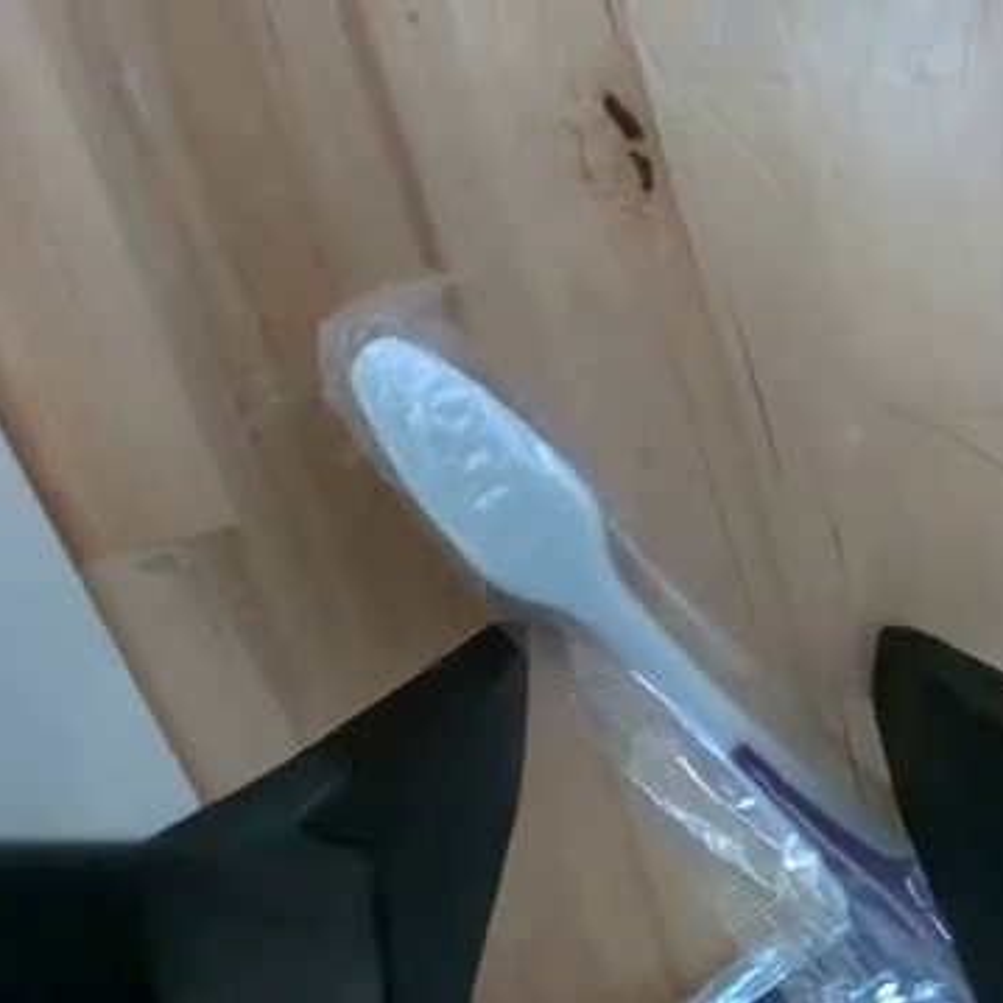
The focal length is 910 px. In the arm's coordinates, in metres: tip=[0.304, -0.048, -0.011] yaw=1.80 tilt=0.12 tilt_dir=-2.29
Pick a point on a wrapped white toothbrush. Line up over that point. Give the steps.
Wrapped white toothbrush: pixel (537, 562)
Spot straight below the gripper: (707, 662)
Offset right in the image ≈ -0.020 m
Offset up in the image ≈ 0.013 m
Image right, in the arm's axes = (cos(yaw), sin(yaw)) = (cos(1.80), sin(1.80)) = (-0.227, 0.974)
Image up, in the arm's axes = (-sin(yaw), cos(yaw)) = (-0.974, -0.227)
Move = offset right × image right + offset up × image up = -0.020 × (-0.227, 0.974) + 0.013 × (-0.974, -0.227) = (-0.008, -0.022) m
Target = tip + move = (0.304, -0.048) + (-0.008, -0.022) = (0.296, -0.070) m
Length of the move = √((-0.008)² + (-0.022)²) = 0.023 m
Lined up to begin with (within 0.02 m)? 0.023 ≥ 0.02, so no
